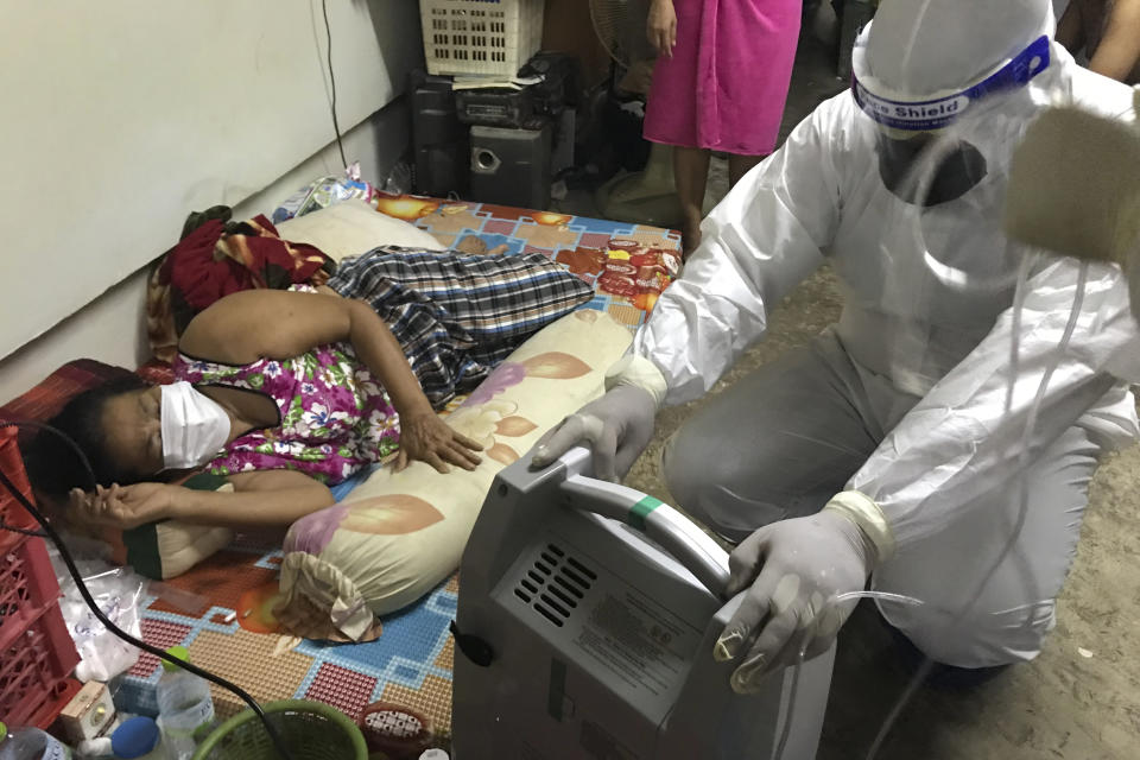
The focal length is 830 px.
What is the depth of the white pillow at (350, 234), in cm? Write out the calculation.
Endpoints: (277, 227), (444, 248)
Physical size ≈ 37.7 cm
Apparent size = √((444 − 277)² + (248 − 227)²) = 168 px
Depth = focal length × physical size ÷ apparent size = 830 × 37.7 ÷ 168 = 186.3 cm
